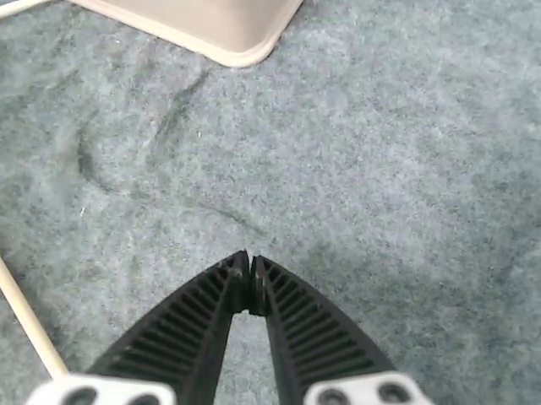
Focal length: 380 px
From where this photo was taken, how far away is the spot at pixel x=315, y=111 (centimetres)?
Answer:
18.3 centimeters
By what amount is the spot at pixel x=353, y=40 deeper than the spot at pixel x=137, y=235 (centimetres)?
Answer:
2.8 centimeters
Depth to the spot at pixel x=357, y=126, please. Measure in centimetres.
Answer:
18.0 centimeters
How far does the spot at pixel x=340, y=130 lie from the point of view of this shot (centimetres)?
Answer:
18.0 centimeters
